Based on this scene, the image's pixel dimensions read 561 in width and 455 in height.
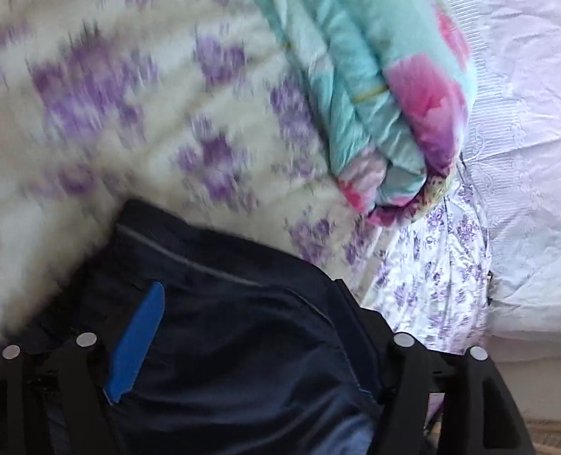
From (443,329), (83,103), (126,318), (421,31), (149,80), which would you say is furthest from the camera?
(443,329)

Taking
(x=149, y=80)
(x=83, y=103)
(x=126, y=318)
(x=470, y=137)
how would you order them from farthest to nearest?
(x=470, y=137), (x=149, y=80), (x=83, y=103), (x=126, y=318)

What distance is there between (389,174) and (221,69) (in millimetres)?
156

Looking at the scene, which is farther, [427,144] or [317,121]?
[317,121]

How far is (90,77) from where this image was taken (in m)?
0.10

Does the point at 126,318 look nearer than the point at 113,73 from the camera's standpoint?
Yes

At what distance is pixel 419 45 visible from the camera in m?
0.16

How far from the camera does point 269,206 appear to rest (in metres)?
0.19

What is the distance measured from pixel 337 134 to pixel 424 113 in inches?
2.84

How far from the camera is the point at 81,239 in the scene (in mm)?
112

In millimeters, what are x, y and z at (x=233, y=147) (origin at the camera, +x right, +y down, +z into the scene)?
(-29, -50, 168)

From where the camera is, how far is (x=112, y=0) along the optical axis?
0.315 ft

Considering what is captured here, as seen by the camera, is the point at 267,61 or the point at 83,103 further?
the point at 267,61

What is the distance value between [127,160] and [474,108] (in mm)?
622

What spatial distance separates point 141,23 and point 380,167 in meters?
0.20

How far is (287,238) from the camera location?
20.6 centimetres

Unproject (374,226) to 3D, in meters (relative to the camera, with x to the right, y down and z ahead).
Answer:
(0.100, 0.000, 0.286)

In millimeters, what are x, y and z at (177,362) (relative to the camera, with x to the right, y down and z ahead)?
(-62, 86, 153)

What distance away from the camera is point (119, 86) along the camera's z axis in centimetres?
11.3

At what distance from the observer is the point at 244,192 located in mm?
176

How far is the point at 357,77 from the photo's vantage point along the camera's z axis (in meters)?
0.18

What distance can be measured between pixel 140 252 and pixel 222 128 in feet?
0.29

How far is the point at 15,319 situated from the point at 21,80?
11.8 cm
